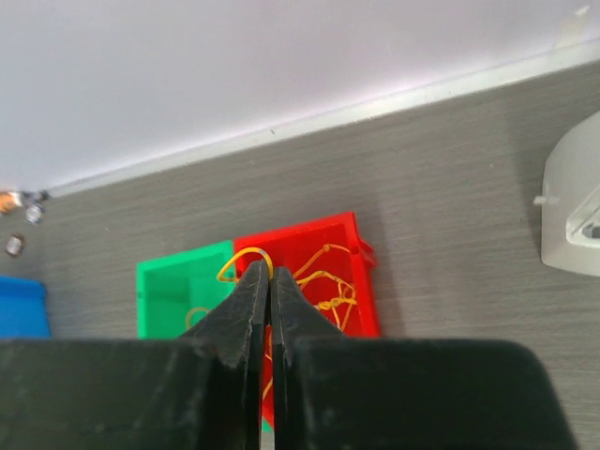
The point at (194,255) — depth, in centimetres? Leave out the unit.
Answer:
40.5
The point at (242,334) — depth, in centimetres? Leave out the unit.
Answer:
8.2
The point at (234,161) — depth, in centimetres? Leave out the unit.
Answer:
51.2
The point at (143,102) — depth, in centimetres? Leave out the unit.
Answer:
44.4
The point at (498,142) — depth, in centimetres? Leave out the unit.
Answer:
39.9
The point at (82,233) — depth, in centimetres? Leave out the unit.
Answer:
58.7
